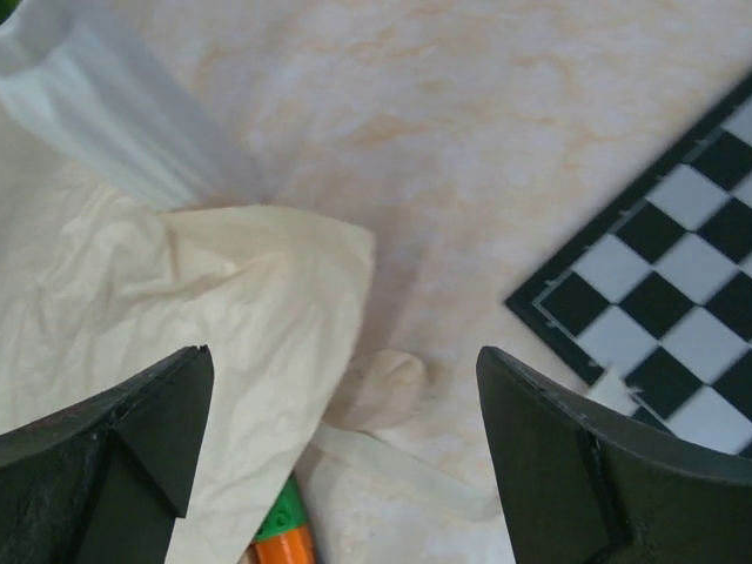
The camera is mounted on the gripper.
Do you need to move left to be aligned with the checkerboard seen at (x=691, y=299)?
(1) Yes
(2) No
2

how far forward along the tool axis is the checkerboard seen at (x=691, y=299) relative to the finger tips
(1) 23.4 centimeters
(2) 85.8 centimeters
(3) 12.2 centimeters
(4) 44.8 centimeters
3

